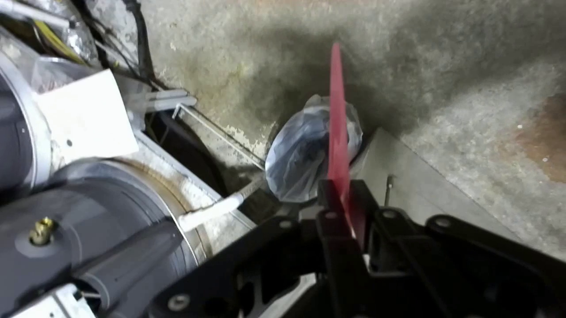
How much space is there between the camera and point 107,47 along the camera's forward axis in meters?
1.227

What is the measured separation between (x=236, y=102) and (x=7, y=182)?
28.26 inches

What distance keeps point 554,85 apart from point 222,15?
101.3cm

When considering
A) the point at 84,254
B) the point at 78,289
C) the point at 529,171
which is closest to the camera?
the point at 78,289

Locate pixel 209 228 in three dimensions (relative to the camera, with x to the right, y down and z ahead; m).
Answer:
(-0.203, 0.179, 0.864)

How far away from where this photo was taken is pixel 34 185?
0.950m

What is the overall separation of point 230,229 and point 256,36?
65.3 cm

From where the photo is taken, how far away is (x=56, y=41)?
3.477 ft

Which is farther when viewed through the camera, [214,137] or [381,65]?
[214,137]

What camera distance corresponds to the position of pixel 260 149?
1208mm

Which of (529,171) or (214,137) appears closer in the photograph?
(529,171)

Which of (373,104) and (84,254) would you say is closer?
(84,254)

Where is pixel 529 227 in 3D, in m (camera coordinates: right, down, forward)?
(0.739, 0.201, 0.981)

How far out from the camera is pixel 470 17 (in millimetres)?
891

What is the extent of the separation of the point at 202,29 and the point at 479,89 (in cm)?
92.0

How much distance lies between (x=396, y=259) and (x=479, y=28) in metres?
1.011

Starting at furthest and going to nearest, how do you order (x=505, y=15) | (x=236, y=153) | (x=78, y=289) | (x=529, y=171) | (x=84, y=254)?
(x=236, y=153) > (x=529, y=171) > (x=505, y=15) > (x=84, y=254) > (x=78, y=289)

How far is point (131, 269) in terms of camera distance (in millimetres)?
676

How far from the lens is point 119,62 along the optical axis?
1235 millimetres

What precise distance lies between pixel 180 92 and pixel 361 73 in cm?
65.1

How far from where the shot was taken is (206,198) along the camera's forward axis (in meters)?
0.829

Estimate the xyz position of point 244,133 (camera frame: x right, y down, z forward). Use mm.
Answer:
(-155, -104, 1213)

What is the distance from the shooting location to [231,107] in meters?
1.202
